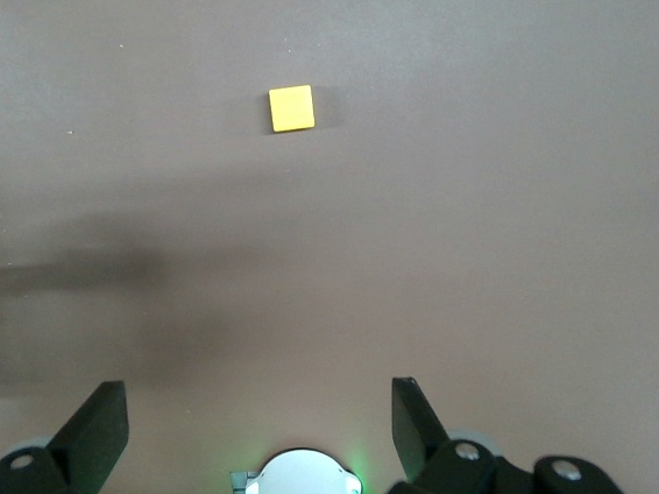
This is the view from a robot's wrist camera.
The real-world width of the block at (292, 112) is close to 5.0 cm.
